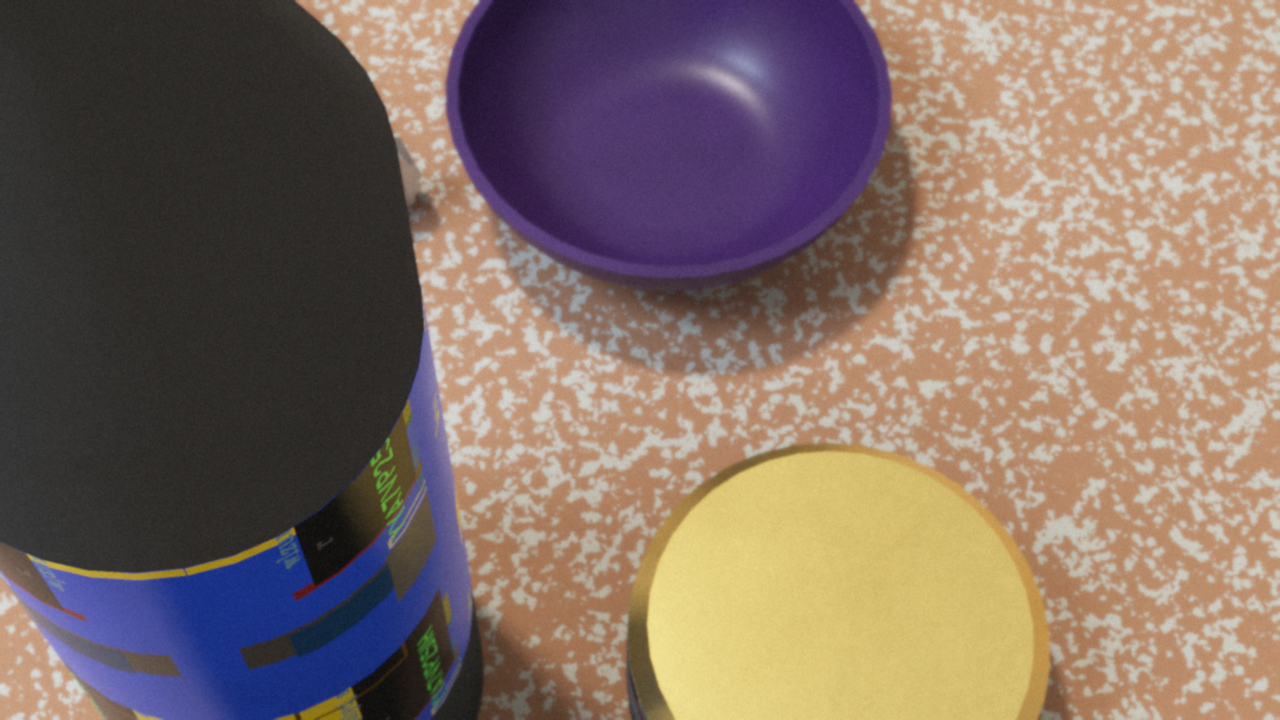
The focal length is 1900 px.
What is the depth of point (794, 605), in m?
0.380
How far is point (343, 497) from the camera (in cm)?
26.6
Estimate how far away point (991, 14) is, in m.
0.499
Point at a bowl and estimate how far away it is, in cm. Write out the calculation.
Position in the image: (668, 129)
Endpoints: (454, 145), (884, 145)
Apparent size = 884 - 454 = 430 px
Physical size: about 9.9 cm
Depth = focal length * physical size / apparent size = 1900 * 9.9 / 430 = 43.7 cm
